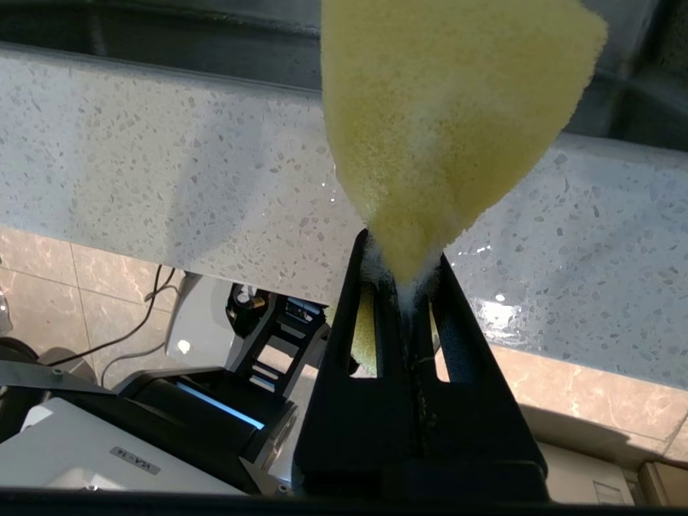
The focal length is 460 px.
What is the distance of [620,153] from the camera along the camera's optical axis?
0.18 m

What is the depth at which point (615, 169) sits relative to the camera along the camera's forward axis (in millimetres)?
182

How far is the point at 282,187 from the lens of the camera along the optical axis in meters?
0.22

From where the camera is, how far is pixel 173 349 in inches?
45.92

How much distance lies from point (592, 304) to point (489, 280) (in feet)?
0.15

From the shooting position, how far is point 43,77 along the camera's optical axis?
22.8cm

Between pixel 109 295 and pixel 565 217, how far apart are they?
154.4cm

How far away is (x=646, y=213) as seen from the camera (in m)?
0.19

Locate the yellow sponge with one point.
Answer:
(443,114)

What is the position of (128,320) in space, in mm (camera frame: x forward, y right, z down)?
(1502, -696, 203)

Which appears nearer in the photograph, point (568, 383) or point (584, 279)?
point (584, 279)

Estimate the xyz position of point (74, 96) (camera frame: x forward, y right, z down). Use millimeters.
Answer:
(228, -132, -79)

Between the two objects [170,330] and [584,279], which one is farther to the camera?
[170,330]

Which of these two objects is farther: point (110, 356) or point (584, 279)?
point (110, 356)

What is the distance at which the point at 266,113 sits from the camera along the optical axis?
0.680 ft

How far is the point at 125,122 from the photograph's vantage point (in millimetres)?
228

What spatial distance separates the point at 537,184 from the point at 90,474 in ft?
1.16

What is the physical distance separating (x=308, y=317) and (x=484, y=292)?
0.79 meters
